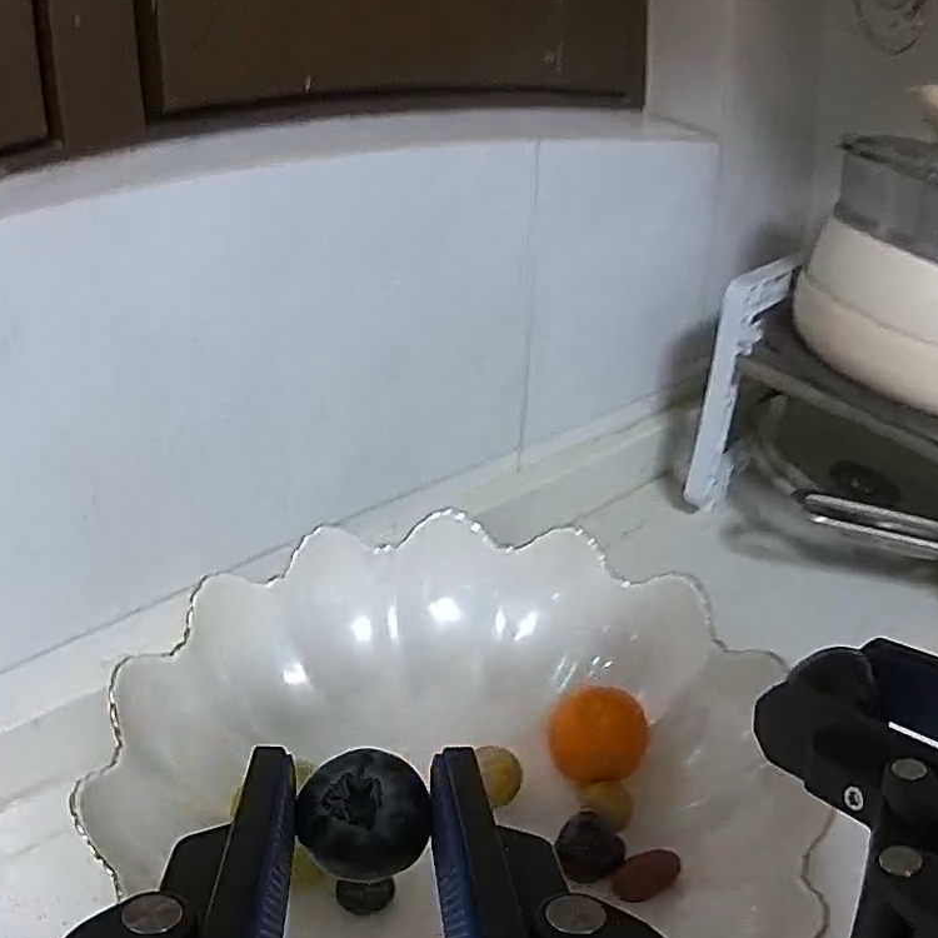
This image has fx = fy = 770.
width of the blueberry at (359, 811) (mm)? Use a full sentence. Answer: The estimated width of the blueberry at (359, 811) is 20 millimeters.
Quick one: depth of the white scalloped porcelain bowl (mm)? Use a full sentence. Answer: The image puts the white scalloped porcelain bowl at a depth of 376 millimeters.
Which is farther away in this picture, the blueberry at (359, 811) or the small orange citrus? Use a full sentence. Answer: Between the blueberry at (359, 811) and the small orange citrus, the one lying at greater depth is the small orange citrus.
